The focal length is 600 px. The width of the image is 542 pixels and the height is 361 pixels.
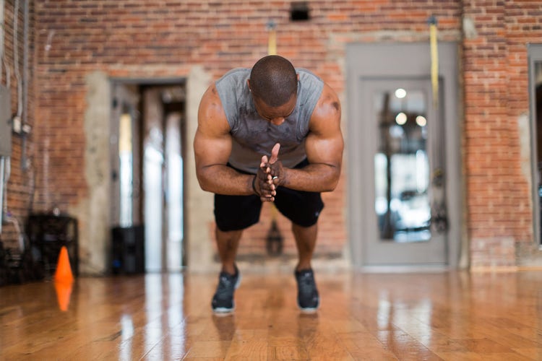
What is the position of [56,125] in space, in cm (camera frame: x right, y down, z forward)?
(-211, -55, 591)

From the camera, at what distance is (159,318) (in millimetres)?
2607

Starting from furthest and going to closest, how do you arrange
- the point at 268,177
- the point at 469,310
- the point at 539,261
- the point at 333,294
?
the point at 539,261 > the point at 333,294 > the point at 469,310 > the point at 268,177

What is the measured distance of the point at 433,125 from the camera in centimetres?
607

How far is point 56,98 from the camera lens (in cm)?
593

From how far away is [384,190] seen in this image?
19.9 feet

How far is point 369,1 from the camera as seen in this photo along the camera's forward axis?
5.94 m

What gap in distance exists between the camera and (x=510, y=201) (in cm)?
574

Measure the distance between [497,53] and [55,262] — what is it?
15.1 feet

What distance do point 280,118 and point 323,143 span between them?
0.83 ft

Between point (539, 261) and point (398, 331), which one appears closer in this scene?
point (398, 331)

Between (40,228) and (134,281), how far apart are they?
1185 millimetres

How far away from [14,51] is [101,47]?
2.74ft

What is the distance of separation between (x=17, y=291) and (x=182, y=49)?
2.89 meters

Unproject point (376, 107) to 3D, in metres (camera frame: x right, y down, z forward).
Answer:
(1.07, -0.74, 6.09)

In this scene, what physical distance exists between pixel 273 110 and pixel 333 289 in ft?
6.69

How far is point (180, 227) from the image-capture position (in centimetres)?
1157

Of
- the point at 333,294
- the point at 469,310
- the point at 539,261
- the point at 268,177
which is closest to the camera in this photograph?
the point at 268,177

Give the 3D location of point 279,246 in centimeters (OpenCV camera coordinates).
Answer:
(8, 63, 575)

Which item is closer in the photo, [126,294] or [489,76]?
[126,294]

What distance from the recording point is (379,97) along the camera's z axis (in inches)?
240

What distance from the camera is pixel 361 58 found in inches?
236

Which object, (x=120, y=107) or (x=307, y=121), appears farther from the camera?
(x=120, y=107)
